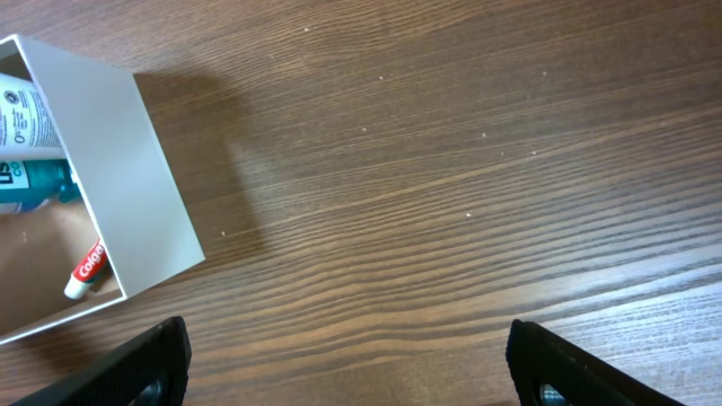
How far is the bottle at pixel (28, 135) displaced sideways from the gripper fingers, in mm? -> Left: 215mm
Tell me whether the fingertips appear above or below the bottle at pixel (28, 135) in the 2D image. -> Below
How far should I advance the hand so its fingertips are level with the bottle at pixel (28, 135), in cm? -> 15.9cm
